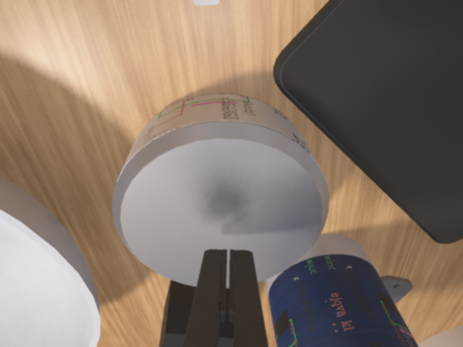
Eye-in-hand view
[request] Question for the scene: gripper goes 9 centimetres ahead in its facing direction — is the phone still beyond it? Reply YES or NO.
[reply] NO
[request] Which way is the phone, left or right of the gripper jaws? Reply in plain English.
[reply] The side of the gripper that the phone is on is the right.
[request] Is the robot's tool lined up with the can, allowing 1.1 centimetres of error? Reply YES or NO.
[reply] NO
[request] how far ahead of the gripper tips is the point at [176, 266] along its axis
Reply in plain English.
[reply] Along where the gripper points, the separation between its tips and the point at [176, 266] is 0.8 centimetres.
[request] Looking down the gripper's axis, how far ahead of the tips is the can? Reply in plain English.
[reply] Ignoring sideways offset, the can is ahead of the fingertips along the approach axis by 1.0 centimetres.
[request] How far do the arm's fingertips sit from the point at [124, 168]? Reply in plain English.
[reply] Distance from the claw tips to the point at [124, 168] is estimated at 4.8 centimetres.
